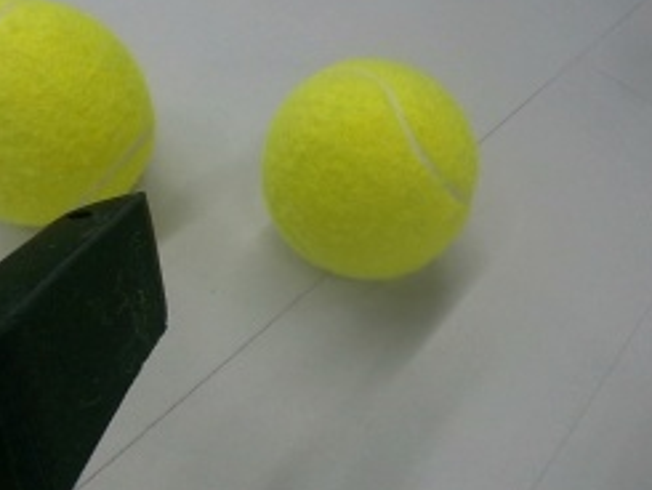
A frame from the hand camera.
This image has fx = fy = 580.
| the point at (86, 355) range from camera (centimeters) | 7.7 |
| the point at (565, 81) depth (centimeters) | 26.9 |
| straight-line distance the point at (432, 59) to the point at (565, 81) (centimeters) | 6.5 |
| estimated 3D distance, the point at (86, 355) to the point at (102, 344) (centimeters) | 0.4 |
| d(the point at (376, 17), the point at (299, 113)) (centimeters) | 14.9 |
| which nearer the point at (376, 17) or the point at (102, 344) | point at (102, 344) |
